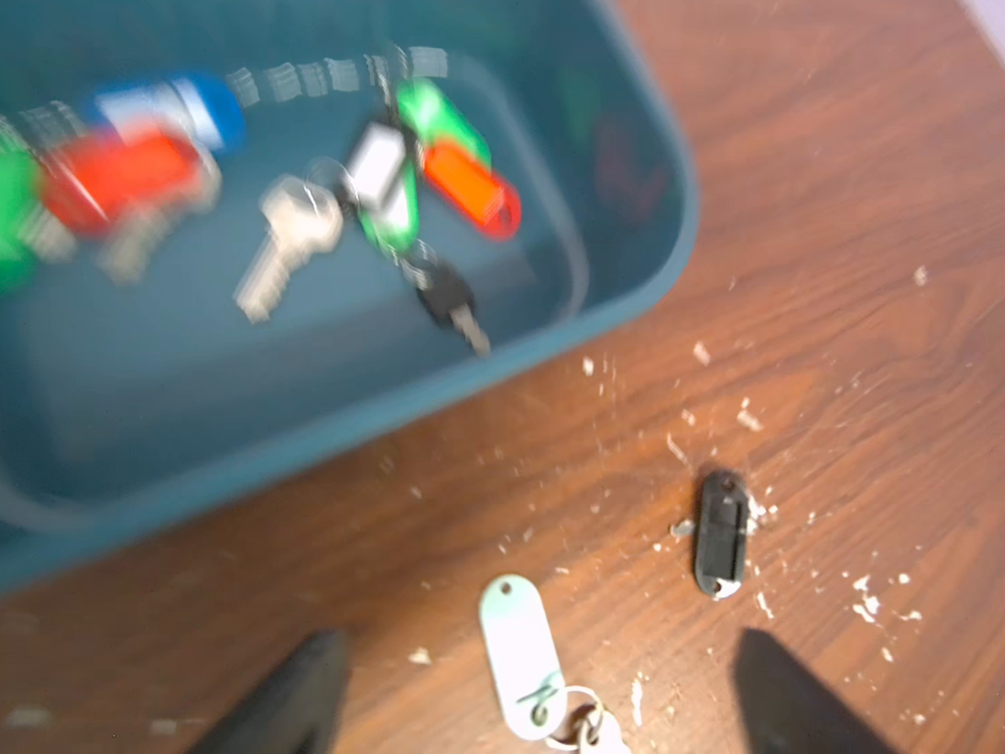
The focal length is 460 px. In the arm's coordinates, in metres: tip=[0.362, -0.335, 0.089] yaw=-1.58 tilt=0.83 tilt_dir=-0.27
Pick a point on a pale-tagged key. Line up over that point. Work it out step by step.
Pale-tagged key: at (523, 650)
Where the gripper would land: (472, 598)
Error right in the image: about 0.018 m
Error up in the image: about -0.016 m
Image right, in the arm's axes = (cos(yaw), sin(yaw)) = (cos(-1.58), sin(-1.58)) = (-0.009, -1.000)
Image up, in the arm's axes = (-sin(yaw), cos(yaw)) = (1.000, -0.009)
Move = error right * image right + error up * image up = 0.018 * (-0.009, -1.000) + (-0.016) * (1.000, -0.009) = (-0.016, -0.018) m
Goal = tip + move = (0.362, -0.335) + (-0.016, -0.018) = (0.346, -0.353) m
Length of the move = sqrt((-0.016)^2 + (-0.018)^2) = 0.024 m
Lined up already (within 0.02 m)? 0.024 >= 0.02, so no
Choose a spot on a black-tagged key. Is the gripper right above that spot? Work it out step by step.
Black-tagged key: at (720, 533)
Where the gripper would land: (472, 598)
Error right in the image: about 0.103 m
Error up in the image: about 0.021 m
Image right, in the arm's axes = (cos(yaw), sin(yaw)) = (cos(-1.58), sin(-1.58)) = (-0.009, -1.000)
Image up, in the arm's axes = (-sin(yaw), cos(yaw)) = (1.000, -0.009)
Move = error right * image right + error up * image up = 0.103 * (-0.009, -1.000) + 0.021 * (1.000, -0.009) = (0.020, -0.103) m
Goal = tip + move = (0.362, -0.335) + (0.020, -0.103) = (0.382, -0.438) m
Length of the move = sqrt(0.020^2 + (-0.103)^2) = 0.105 m
Lined up (within 0.02 m)? 0.105 >= 0.02, so no
